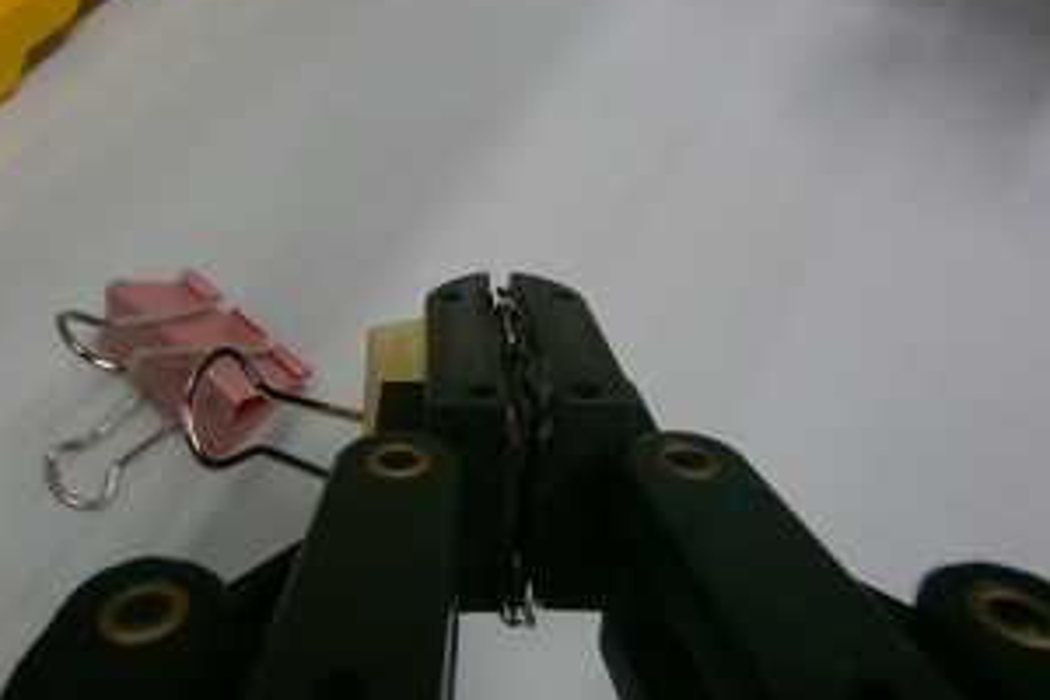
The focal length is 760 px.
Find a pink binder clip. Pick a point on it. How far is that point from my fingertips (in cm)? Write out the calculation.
Where the fingertips would meet: at (491, 366), depth ≈ 11.4 cm
Pink binder clip: at (166, 330), depth ≈ 16.3 cm
Ahead = object depth - fingertip depth = 16.3 - 11.4 = 4.9 cm
Right of the fingertips ≈ -6.5 cm
Down from the fingertips ≈ -0.4 cm
Total distance = √(ahead² + right² + down²) = √(4.9² + (-6.5)² + (-0.4)²) = 8.1 cm
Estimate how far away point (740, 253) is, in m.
0.215
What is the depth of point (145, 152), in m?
0.212
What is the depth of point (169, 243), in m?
0.197
